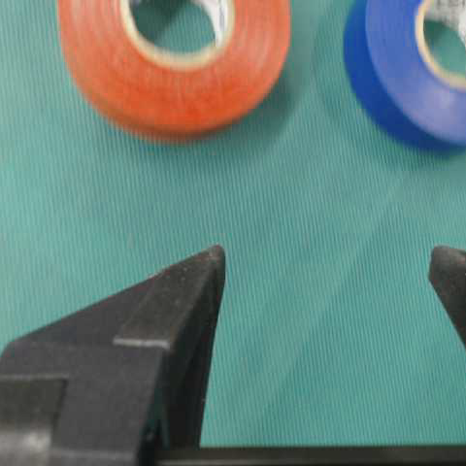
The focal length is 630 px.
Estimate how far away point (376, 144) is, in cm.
23.2
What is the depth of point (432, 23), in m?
0.241
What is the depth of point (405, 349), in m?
0.224
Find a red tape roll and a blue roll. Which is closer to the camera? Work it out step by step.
Red tape roll: at (174, 58), depth ~ 19.9 cm
Blue roll: at (450, 64), depth ~ 24.2 cm
Depths: 19.9 < 24.2
Closer to the camera: red tape roll
